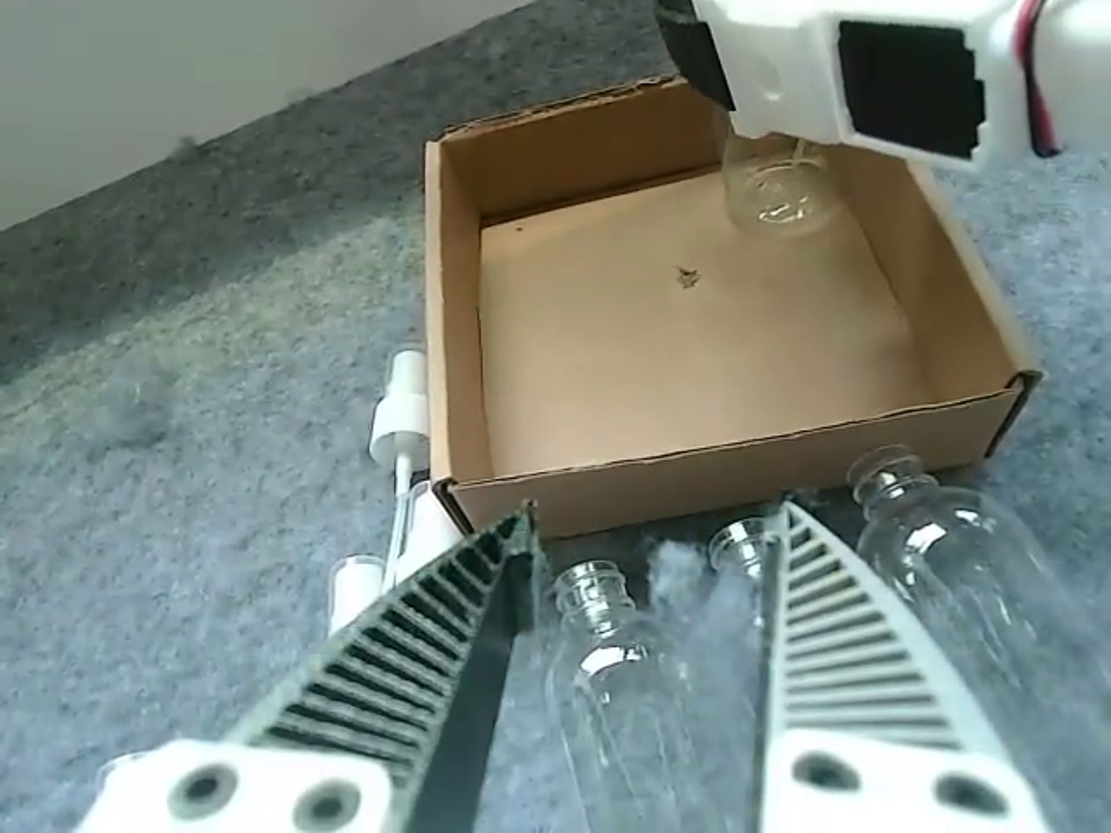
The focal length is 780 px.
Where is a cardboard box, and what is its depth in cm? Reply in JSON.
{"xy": [643, 360], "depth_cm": 26.3}
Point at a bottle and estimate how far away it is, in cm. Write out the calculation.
Location: (618, 684)
Endpoints: (558, 720), (687, 688)
Span in pixels = sqrt((687 - 558)**2 + (720 - 688)**2) = 133 px
Real span ~ 3.5 cm
Distance from the camera = focal length * real span / span in pixels = 780 * 3.5 / 133 = 20.5 cm
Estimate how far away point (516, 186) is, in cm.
30.4
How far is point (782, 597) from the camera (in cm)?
10.5
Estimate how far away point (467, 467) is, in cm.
22.3
